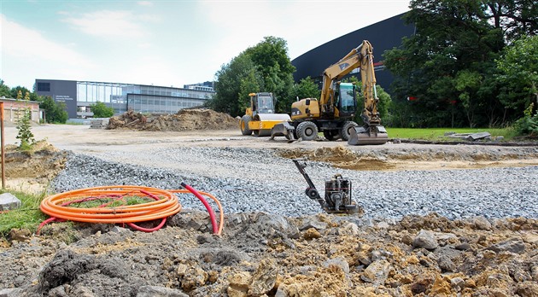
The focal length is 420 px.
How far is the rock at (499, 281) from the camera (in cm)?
267.4
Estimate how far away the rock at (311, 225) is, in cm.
456.6
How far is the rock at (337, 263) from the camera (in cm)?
314.6
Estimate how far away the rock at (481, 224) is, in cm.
487.1
